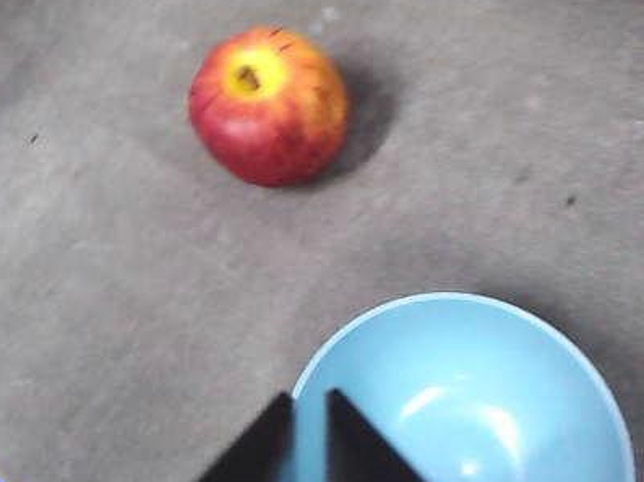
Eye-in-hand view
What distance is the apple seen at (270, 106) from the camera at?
321 mm
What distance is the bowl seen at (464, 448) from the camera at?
303 mm
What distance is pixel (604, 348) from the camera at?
308 mm
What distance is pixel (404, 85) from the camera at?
380 mm
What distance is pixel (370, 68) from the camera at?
390 mm
